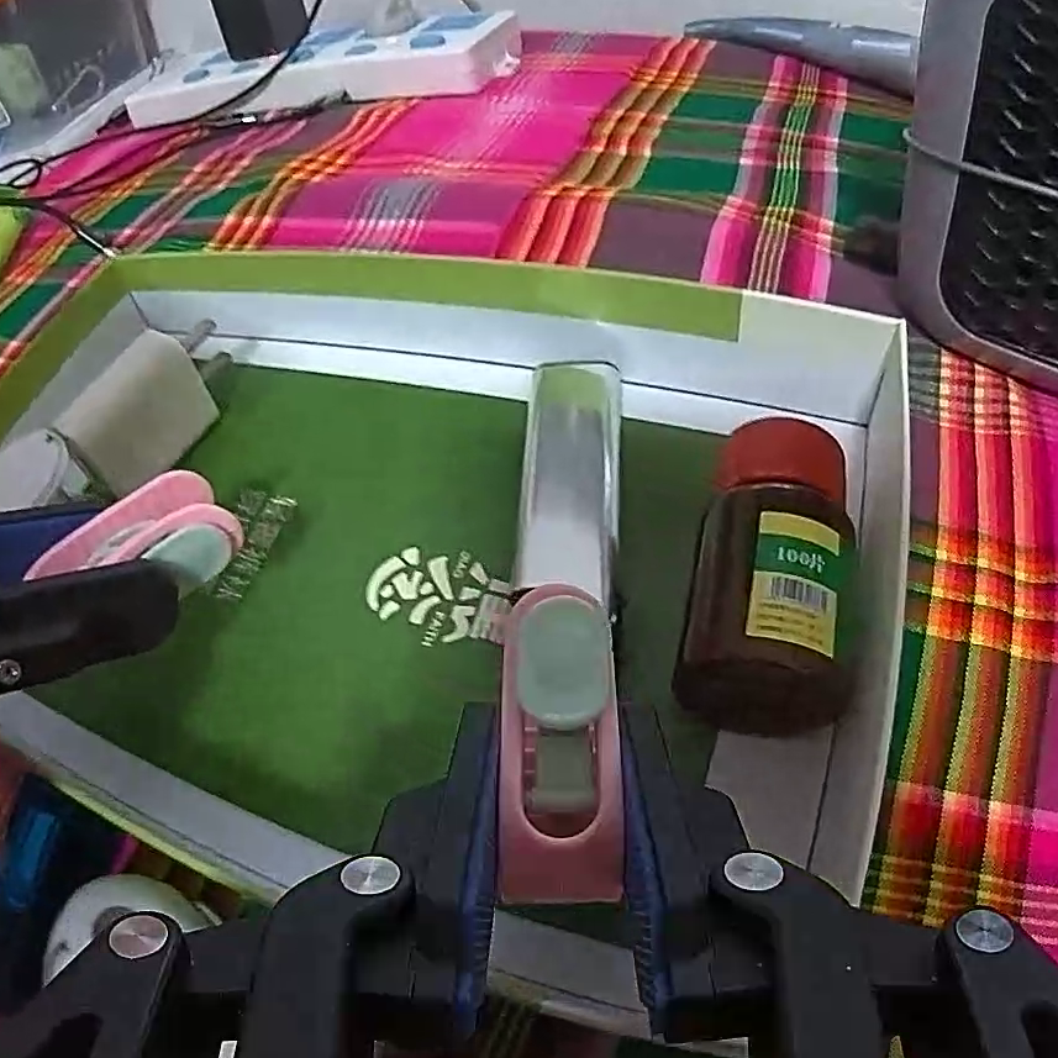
With sorted(objs, key=lambda o: o.x), would the box at (701, 357) appear before or after a detection at the image's centre column? -> after
Does the right half of the photo contain more or less of the brown bottle at (770, 614) than the left half? -> more
